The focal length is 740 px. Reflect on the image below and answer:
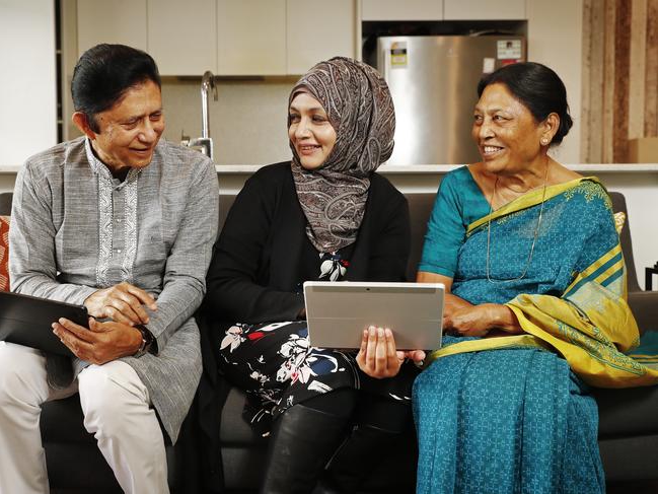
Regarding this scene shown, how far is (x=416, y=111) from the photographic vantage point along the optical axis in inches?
187

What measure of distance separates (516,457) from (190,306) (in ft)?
2.54

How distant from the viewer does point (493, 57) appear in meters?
4.71

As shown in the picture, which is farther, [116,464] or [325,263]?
[325,263]

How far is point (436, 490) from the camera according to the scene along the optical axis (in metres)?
1.42

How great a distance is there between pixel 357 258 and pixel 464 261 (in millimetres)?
266

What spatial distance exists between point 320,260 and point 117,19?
3627 mm

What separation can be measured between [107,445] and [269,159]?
400 cm

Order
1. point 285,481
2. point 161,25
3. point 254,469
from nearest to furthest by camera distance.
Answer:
point 285,481 < point 254,469 < point 161,25

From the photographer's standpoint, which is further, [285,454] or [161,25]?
[161,25]

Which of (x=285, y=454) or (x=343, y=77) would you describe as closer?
(x=285, y=454)

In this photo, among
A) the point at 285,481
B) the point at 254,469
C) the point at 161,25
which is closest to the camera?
the point at 285,481

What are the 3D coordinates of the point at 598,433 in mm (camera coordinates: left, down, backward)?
(-599, 414, -1641)

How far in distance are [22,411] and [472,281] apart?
1042 millimetres

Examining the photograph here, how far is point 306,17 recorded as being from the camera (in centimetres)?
484

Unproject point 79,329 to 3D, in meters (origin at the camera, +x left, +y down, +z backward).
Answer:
(0.48, 0.16, -1.42)

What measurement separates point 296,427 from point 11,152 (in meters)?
3.59

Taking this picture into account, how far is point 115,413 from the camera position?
4.58ft

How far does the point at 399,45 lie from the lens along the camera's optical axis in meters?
4.71

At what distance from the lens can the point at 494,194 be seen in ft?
6.13

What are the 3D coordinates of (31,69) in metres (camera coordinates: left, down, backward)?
(1.74, -1.04, -4.33)

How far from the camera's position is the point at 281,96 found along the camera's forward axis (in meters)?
5.27

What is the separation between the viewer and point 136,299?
1.53 metres
